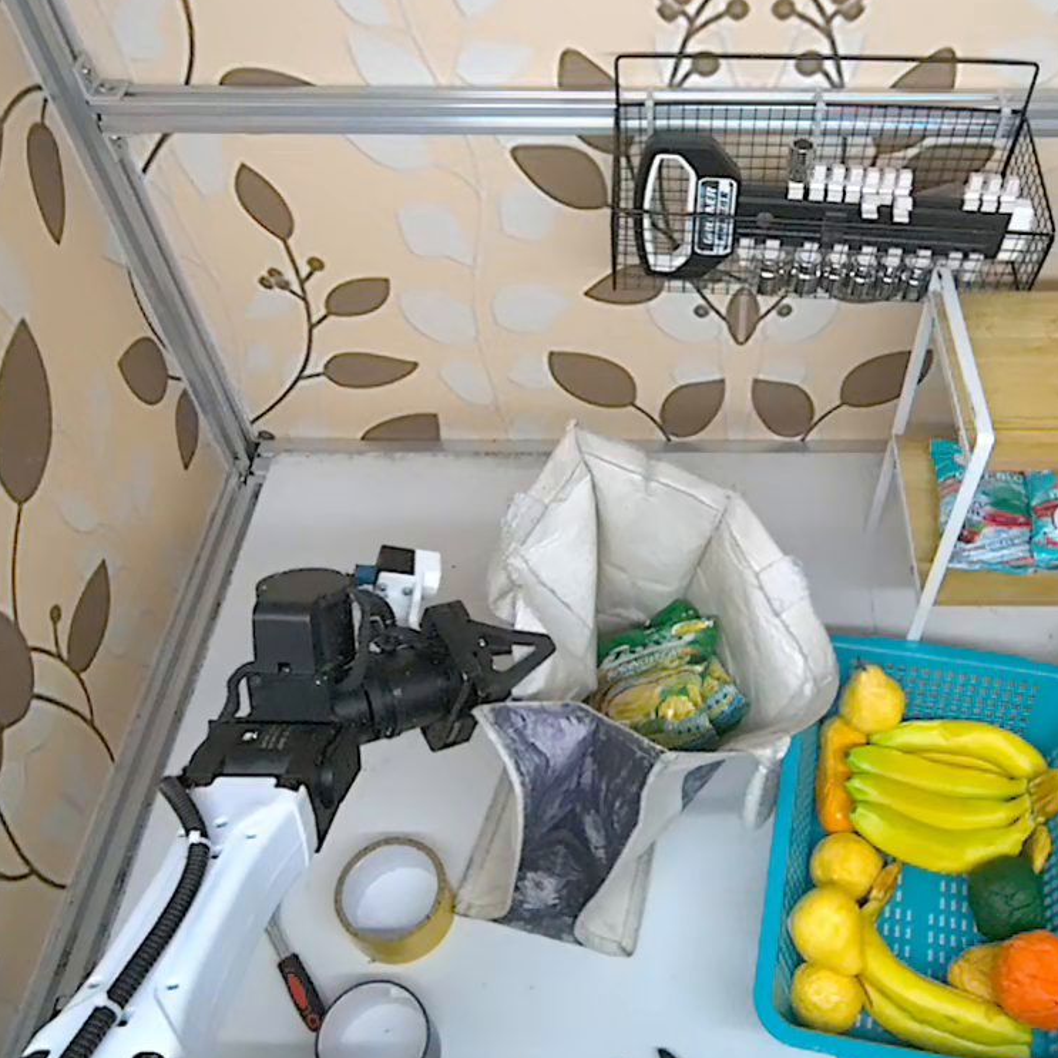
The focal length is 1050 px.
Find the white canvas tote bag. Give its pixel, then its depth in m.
(692, 651), 0.912 m
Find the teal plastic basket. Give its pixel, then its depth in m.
(1053, 695), 0.912 m
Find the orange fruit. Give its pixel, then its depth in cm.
(1041, 978), 75.7 cm
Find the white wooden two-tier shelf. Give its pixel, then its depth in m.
(1054, 446), 0.775 m
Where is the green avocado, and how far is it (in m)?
(1006, 899), 0.828 m
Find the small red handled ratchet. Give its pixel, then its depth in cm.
(304, 993), 83.3 cm
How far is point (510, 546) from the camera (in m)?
0.84
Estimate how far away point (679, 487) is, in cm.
85.0
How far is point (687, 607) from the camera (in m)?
1.00
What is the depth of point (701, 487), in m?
0.84
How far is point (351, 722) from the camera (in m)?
0.65
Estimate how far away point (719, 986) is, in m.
0.84
